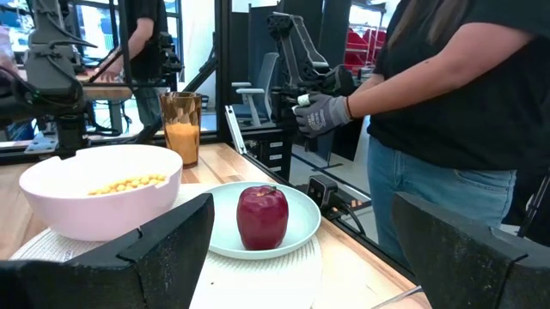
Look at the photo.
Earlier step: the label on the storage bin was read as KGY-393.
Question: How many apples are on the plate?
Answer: There is one apple on the plate.

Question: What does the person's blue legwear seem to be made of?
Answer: It seems to be made of denim.

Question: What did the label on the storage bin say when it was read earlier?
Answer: The label on the storage bin said KGY-393.

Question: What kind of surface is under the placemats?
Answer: The placemats are on a light wooden tabletop.

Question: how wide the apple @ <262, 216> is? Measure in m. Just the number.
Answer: 0.063

